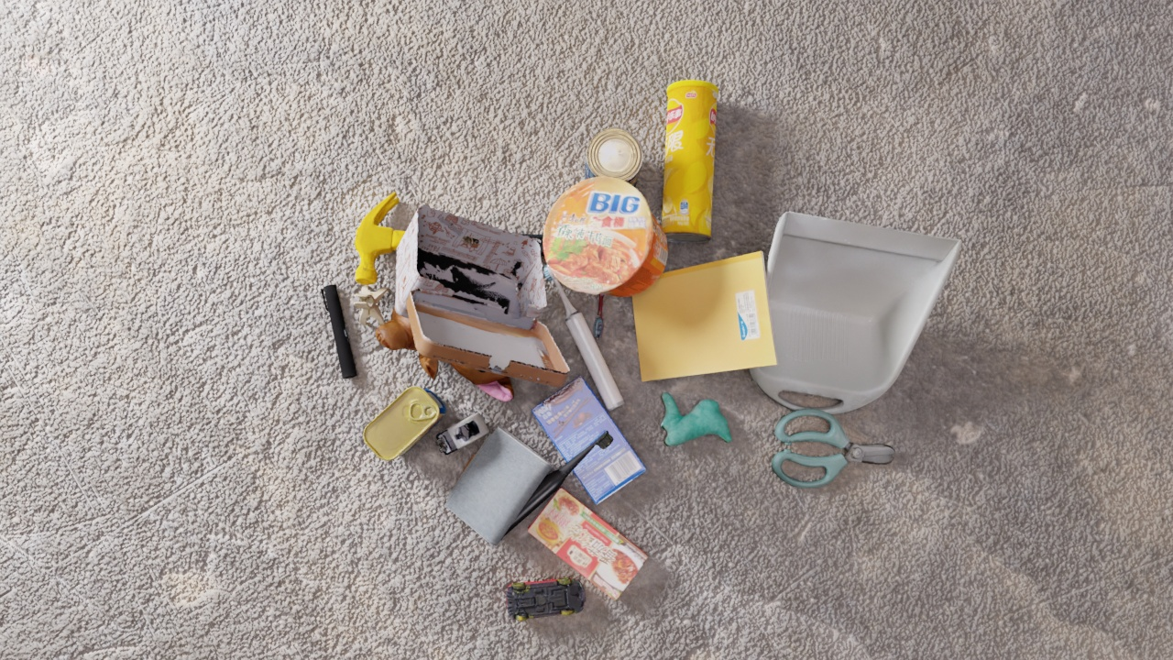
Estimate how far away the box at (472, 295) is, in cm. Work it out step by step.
Edges: (420, 207), (560, 386)
Real size ≈ 27.3 cm
Apparent size = √((560 − 420)² + (386 − 207)²) = 227 px
Focal length ≈ 840 px
Depth = focal length × real size / apparent size = 840 × 27.3 / 227 = 101.0 cm
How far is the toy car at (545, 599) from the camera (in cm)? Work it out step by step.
Edges: (506, 602), (584, 595)
Real size ≈ 10.6 cm
Apparent size = √((584 − 506)² + (602 − 595)²) = 78 px
Depth = focal length × real size / apparent size = 840 × 10.6 / 78 = 114.2 cm
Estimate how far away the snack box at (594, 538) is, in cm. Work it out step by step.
Edges: (542, 510), (631, 581)
Real size ≈ 15.5 cm
Apparent size = √((631 − 542)² + (581 − 510)²) = 114 px
Depth = focal length × real size / apparent size = 840 × 15.5 / 114 = 114.2 cm
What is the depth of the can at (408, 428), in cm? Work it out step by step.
Edges: (372, 451), (435, 394)
Real size ≈ 11.3 cm
Apparent size = √((435 − 372)² + (451 − 394)²) = 85 px
Depth = focal length × real size / apparent size = 840 × 11.3 / 85 = 111.7 cm
